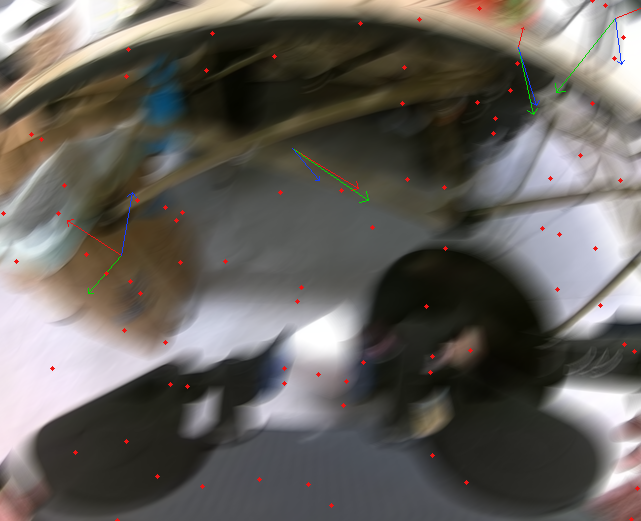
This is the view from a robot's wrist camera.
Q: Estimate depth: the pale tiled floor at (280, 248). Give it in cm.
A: 64.5 cm
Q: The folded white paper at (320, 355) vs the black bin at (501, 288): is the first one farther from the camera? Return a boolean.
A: false
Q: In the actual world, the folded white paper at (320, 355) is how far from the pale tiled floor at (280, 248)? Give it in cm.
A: 51.7 cm
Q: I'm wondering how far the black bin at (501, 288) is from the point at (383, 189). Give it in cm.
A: 19.9 cm
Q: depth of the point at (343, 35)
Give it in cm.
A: 8.5 cm
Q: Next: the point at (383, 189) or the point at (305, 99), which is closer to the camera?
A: the point at (383, 189)
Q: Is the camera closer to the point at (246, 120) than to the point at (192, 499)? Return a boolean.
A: false
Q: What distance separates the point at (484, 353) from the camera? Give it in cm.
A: 37.0 cm
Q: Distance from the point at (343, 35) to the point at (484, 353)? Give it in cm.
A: 42.0 cm
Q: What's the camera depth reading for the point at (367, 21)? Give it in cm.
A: 8.0 cm
